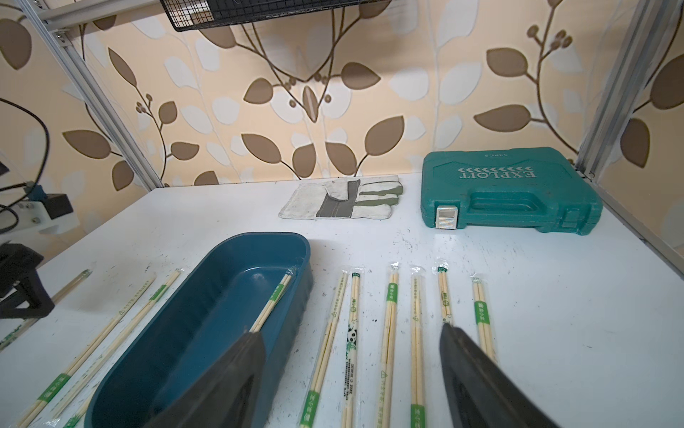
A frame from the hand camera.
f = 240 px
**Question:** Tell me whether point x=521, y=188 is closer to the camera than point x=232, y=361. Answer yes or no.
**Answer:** no

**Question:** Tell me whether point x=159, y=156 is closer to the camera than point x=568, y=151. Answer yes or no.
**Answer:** no

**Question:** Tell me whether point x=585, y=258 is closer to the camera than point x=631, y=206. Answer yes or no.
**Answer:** yes

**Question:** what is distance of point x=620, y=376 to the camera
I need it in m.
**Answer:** approximately 0.222 m

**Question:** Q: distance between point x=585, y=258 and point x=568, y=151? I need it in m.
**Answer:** approximately 0.292 m

